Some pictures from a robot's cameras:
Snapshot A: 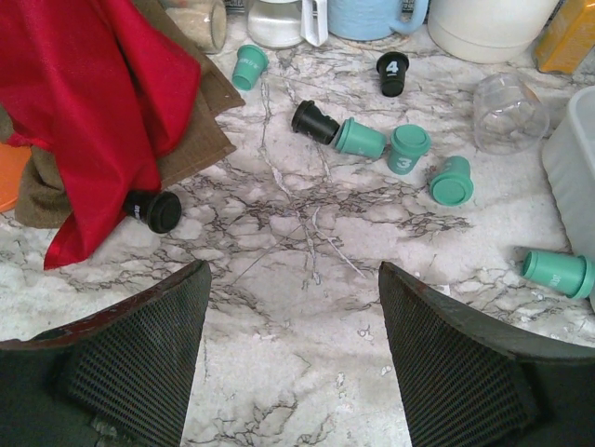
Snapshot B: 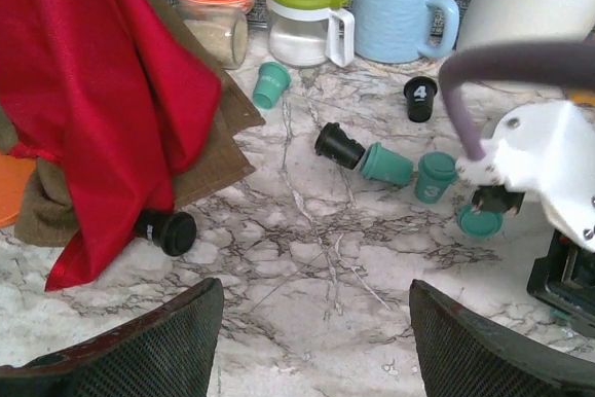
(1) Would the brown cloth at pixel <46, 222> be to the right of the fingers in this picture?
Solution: No
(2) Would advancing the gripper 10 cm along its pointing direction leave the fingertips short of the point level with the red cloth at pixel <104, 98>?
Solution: Yes
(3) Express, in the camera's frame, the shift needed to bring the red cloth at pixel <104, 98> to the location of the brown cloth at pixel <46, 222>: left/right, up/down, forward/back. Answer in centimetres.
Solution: 6.0 cm to the left; 8.6 cm down; 2.8 cm forward
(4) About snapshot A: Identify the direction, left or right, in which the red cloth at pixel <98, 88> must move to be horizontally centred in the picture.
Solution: Right
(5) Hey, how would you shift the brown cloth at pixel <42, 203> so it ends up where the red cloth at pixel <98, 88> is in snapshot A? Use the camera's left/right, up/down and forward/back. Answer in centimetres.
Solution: 6.2 cm to the right; 8.6 cm up; 2.7 cm back
